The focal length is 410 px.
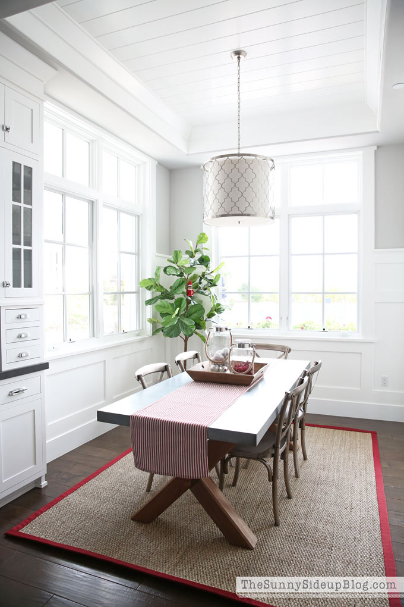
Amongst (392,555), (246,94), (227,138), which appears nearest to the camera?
(392,555)

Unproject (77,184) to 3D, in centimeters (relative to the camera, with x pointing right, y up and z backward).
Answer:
(-105, 100, -349)

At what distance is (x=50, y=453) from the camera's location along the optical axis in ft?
10.4

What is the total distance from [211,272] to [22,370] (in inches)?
98.3

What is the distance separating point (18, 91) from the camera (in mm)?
2557

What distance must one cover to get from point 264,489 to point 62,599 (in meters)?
1.41

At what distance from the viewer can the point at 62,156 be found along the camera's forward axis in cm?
342

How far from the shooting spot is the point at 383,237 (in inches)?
167

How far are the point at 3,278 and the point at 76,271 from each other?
3.66 ft

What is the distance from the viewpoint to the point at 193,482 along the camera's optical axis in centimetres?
219

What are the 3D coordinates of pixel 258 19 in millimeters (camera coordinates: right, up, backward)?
(355, 1769, -2588)

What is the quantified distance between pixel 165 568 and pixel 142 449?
56 cm

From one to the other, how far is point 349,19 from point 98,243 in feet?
8.25

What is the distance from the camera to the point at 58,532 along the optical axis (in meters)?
2.24

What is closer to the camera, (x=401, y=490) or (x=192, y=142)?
(x=401, y=490)

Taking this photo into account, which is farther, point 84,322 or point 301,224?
point 301,224

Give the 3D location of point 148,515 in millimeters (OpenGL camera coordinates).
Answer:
(-300, -1197, -2340)

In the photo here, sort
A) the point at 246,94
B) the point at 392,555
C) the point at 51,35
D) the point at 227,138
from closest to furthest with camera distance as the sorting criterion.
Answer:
the point at 392,555 → the point at 51,35 → the point at 246,94 → the point at 227,138

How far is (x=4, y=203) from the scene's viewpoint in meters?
2.46

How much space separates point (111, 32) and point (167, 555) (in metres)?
3.13

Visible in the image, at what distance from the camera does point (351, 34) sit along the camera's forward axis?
9.02 ft

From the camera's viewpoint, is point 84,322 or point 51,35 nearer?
point 51,35

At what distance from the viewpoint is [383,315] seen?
4.24m
